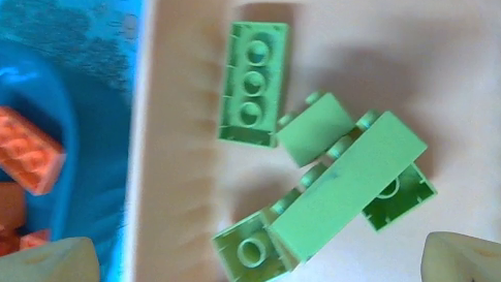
**Exchanging the small green brick near (310, 131) with the long green brick near (388, 147), does the small green brick near (310, 131) travel toward the image's left or right side?
a: left
b: right**
b

**Shifting the small green brick near (310, 131) which way, left or right in the camera view, would widen the horizontal gap between it and the long green brick near (388, 147)?
a: right
b: left**
b

